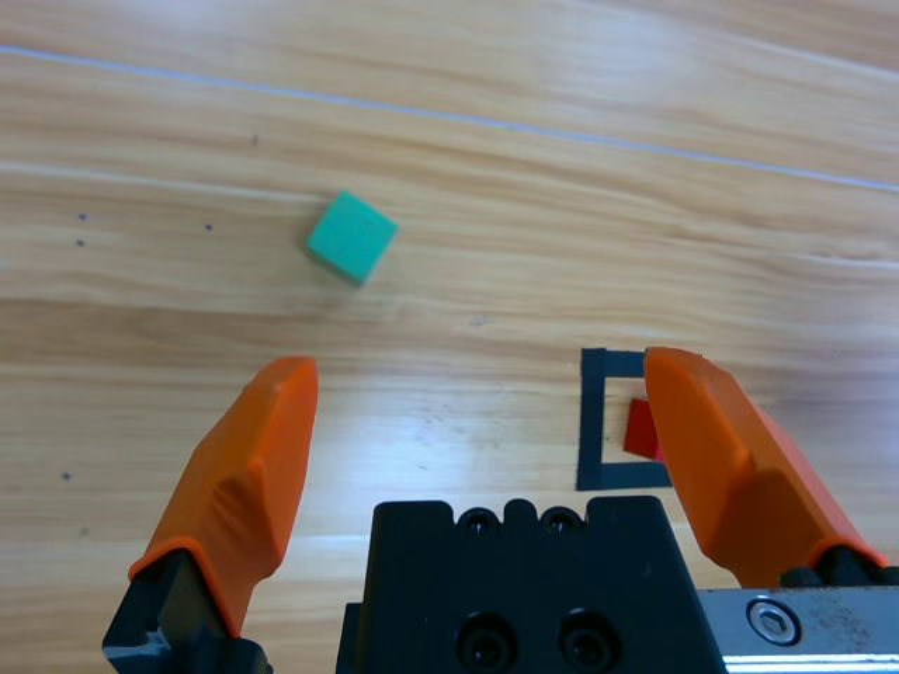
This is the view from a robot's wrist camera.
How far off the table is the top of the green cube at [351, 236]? 4.1 cm
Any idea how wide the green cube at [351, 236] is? 4.1 cm
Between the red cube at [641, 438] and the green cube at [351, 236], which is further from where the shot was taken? the red cube
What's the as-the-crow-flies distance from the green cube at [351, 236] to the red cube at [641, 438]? 25.3 cm
